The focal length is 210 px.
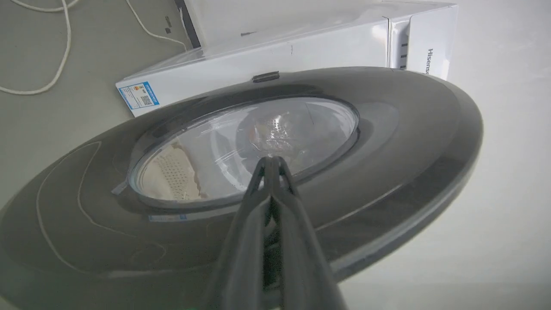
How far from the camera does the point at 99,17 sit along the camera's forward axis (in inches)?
22.15

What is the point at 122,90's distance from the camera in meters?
0.621

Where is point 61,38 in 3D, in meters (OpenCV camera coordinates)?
(-0.514, -0.274, 0.474)

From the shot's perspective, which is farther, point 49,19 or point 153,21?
point 153,21

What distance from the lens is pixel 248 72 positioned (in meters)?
0.568

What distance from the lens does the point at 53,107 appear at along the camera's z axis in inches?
17.98

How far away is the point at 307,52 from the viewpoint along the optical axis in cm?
53.5

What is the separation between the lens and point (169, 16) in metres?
0.819

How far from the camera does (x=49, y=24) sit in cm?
45.0

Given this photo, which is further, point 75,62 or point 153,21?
point 153,21

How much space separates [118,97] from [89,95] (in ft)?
0.258

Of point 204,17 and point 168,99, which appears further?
point 204,17

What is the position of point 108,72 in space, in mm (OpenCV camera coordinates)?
(-474, -224, 584)

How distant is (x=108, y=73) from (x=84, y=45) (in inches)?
3.36

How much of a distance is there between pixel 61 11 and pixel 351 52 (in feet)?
2.363

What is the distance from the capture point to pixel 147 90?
61.2 centimetres

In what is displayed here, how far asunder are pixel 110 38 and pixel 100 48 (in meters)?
0.051

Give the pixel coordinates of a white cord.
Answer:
(69, 41)
